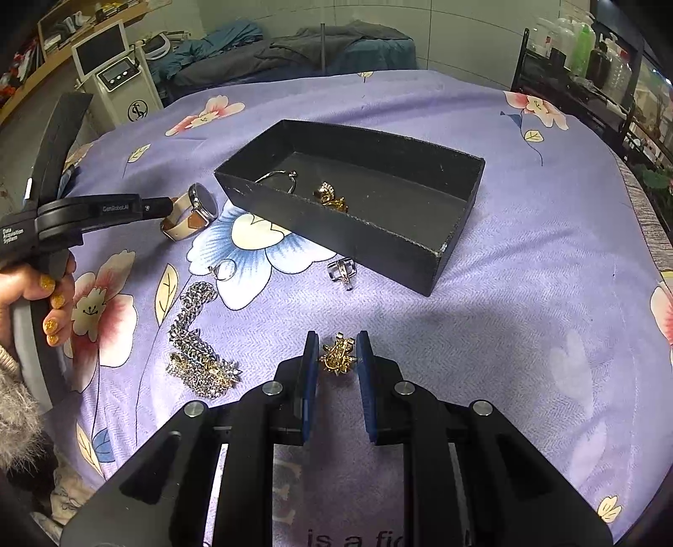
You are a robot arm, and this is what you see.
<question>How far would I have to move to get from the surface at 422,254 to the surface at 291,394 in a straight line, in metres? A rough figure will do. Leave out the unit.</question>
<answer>0.08</answer>
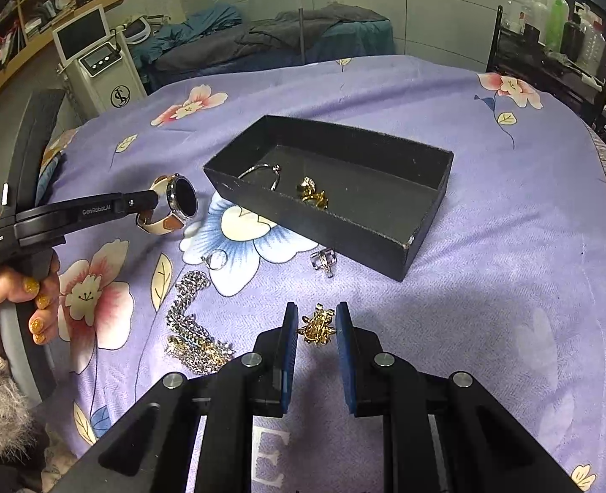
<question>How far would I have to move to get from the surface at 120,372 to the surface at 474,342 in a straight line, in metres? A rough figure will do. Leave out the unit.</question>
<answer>0.26</answer>
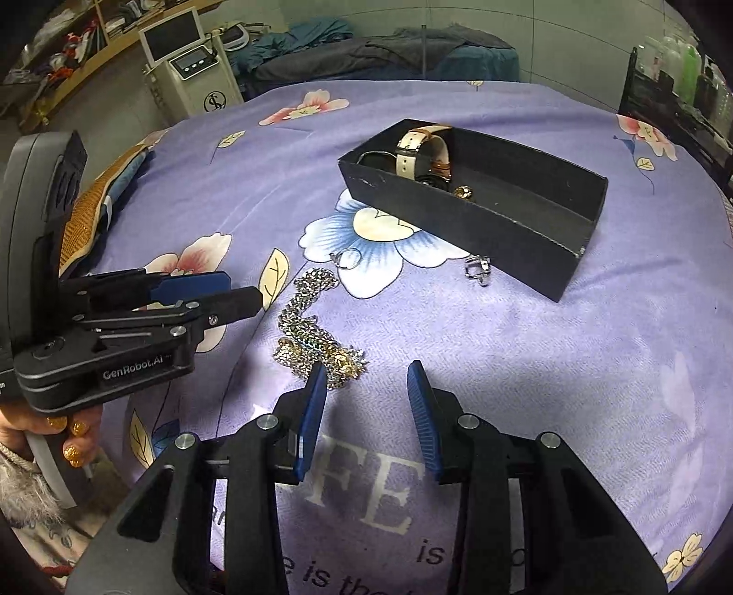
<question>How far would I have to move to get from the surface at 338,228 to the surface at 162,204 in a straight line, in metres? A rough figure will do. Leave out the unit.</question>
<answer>0.32</answer>
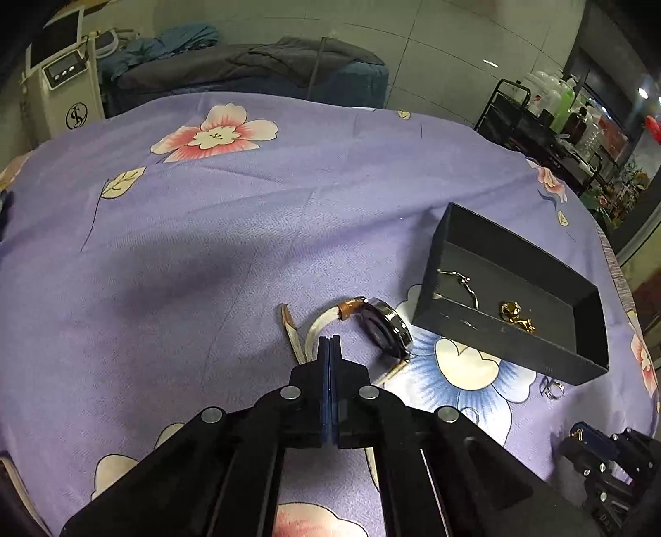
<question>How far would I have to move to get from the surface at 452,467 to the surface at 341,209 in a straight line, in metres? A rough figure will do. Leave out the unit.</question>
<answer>0.17</answer>
